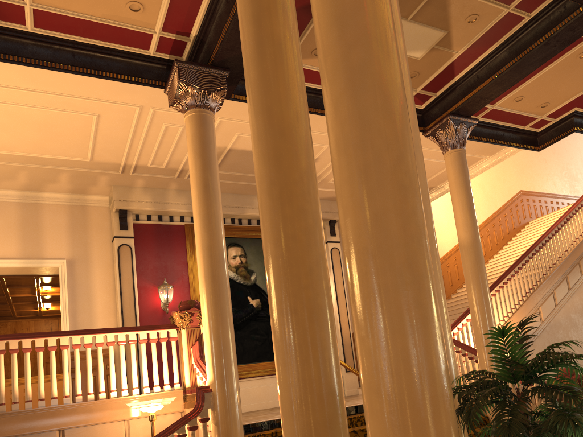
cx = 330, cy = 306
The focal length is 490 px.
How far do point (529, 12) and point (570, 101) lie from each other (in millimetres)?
2967

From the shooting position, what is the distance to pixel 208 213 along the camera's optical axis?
579cm

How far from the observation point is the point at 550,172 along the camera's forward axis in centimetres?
1796

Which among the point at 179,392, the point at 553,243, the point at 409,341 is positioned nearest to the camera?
the point at 409,341

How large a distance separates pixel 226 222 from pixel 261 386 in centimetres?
381

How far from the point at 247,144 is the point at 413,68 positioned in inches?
128

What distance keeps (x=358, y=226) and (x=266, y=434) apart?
505 cm

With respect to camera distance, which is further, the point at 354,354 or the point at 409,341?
the point at 354,354

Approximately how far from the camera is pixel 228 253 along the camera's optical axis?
11077 millimetres

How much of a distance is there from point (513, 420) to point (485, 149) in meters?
9.60

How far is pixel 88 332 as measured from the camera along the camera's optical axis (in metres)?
6.18

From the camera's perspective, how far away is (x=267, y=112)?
273cm

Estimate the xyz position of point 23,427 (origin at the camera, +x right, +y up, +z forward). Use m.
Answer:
(-3.48, -1.37, 5.64)

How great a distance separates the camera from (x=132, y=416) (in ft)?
20.4

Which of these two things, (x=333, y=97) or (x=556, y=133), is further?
(x=556, y=133)

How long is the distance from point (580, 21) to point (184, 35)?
484 centimetres

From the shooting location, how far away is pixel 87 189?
32.1 feet

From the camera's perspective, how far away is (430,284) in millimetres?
1899

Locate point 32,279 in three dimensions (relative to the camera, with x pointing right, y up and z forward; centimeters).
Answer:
(-609, 55, 1011)

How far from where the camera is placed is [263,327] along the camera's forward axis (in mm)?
11149

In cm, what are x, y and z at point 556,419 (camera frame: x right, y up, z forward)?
(91, -45, 198)

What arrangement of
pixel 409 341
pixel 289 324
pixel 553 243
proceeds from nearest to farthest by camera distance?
pixel 409 341 < pixel 289 324 < pixel 553 243
